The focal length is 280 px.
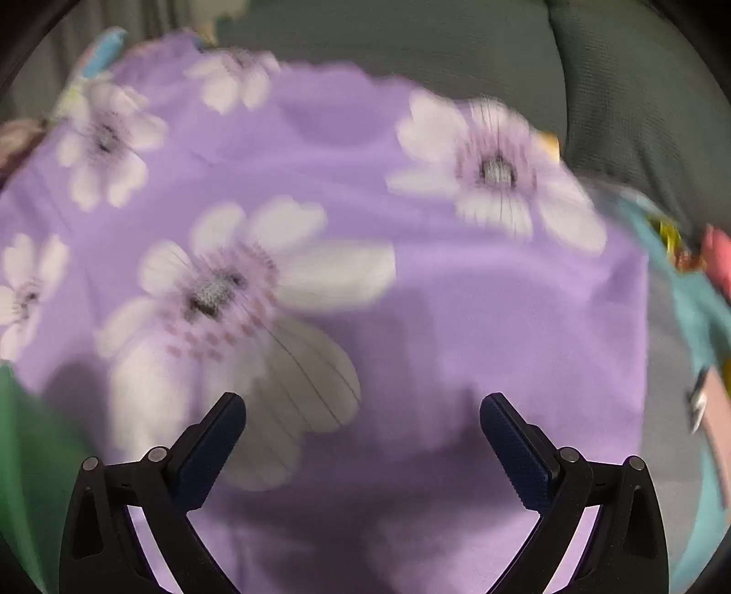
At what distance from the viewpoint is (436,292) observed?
164mm

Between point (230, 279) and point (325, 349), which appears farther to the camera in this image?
point (230, 279)

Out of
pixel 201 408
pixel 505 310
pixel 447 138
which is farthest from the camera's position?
pixel 447 138

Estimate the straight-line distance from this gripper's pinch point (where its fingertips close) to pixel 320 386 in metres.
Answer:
0.023

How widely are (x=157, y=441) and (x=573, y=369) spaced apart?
23.2 cm

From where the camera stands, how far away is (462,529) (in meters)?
0.085

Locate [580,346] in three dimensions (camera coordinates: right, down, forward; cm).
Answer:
(12.5, 1.9, 12.7)

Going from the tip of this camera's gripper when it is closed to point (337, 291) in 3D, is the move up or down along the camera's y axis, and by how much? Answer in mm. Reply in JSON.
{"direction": "up", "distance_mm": 50}

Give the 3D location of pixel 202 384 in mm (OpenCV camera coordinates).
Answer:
(-91, 40, 136)

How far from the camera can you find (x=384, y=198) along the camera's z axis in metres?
0.235

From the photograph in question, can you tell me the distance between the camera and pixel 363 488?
102 mm

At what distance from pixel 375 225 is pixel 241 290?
109mm

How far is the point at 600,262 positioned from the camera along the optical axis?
16.4 centimetres

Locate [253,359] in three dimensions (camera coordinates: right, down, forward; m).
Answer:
(-0.061, 0.025, 0.146)

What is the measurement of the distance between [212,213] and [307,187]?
10.7 centimetres

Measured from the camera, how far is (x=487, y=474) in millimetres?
99

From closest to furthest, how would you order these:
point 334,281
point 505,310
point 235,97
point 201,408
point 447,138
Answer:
point 201,408
point 505,310
point 334,281
point 447,138
point 235,97

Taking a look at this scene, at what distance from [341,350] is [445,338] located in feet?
0.180

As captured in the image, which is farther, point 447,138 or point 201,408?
point 447,138

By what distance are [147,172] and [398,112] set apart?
16.11 inches

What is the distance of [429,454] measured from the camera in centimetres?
10.9

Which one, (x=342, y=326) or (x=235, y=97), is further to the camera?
(x=235, y=97)

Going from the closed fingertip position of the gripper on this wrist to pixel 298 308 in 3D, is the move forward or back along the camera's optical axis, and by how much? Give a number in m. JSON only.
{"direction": "forward", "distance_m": 0.035}

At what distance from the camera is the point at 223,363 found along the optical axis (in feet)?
0.472

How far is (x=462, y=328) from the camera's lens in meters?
0.147

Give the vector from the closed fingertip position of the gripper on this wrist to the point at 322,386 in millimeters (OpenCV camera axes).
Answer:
(-22, -1, 4)

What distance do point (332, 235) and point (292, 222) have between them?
4.5 cm
